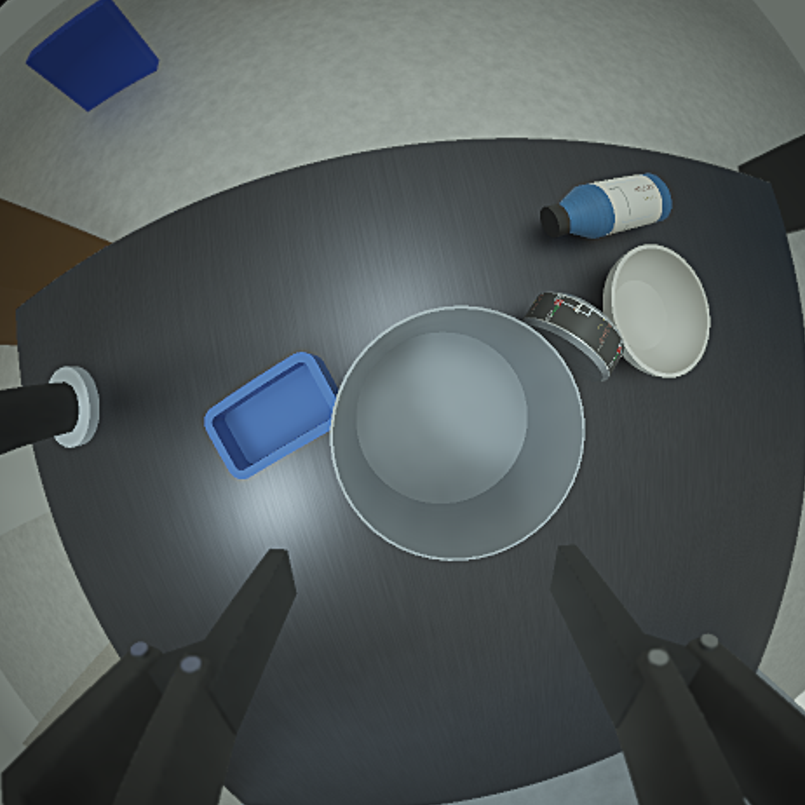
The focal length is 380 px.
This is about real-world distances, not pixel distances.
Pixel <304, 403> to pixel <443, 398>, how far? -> about 0.12 m
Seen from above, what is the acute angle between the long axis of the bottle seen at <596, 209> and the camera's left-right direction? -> about 25 deg
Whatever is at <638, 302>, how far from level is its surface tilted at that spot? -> about 0 deg
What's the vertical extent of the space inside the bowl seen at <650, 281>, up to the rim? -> about 0.04 m
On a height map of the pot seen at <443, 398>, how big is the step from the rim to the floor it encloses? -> about 0.10 m
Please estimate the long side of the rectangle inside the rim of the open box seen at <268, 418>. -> about 0.10 m
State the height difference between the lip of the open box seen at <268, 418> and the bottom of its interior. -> about 0.03 m
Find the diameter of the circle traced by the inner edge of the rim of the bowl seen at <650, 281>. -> about 0.12 m
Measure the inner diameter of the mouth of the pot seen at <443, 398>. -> about 0.16 m
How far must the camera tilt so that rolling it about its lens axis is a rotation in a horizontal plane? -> about 4 deg
